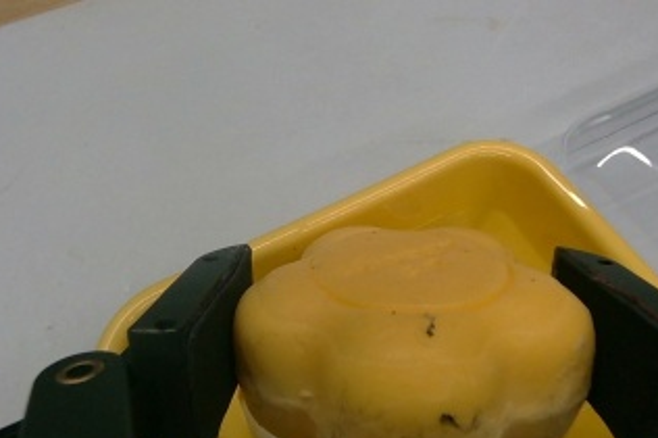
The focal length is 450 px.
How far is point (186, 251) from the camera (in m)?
0.16
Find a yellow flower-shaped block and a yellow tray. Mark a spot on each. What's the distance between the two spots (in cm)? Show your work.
Yellow flower-shaped block: at (415, 347), depth: about 6.3 cm
Yellow tray: at (490, 186), depth: about 13.4 cm
Offset in the image plane: about 4.5 cm
Depth offset = 13.4 - 6.3 = 7.1 cm
Straight-line distance = sqrt(offset in the image plane^2 + depth offset^2) = sqrt(4.5^2 + 7.1^2) = 8.4 cm
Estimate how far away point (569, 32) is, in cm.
20.3
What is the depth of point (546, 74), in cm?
19.1
